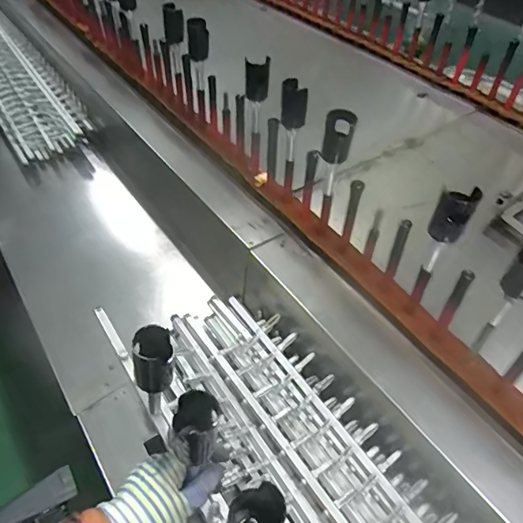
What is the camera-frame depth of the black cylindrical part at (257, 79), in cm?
79.5
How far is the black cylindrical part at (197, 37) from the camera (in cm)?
93.2
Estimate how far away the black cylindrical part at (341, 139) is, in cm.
66.7
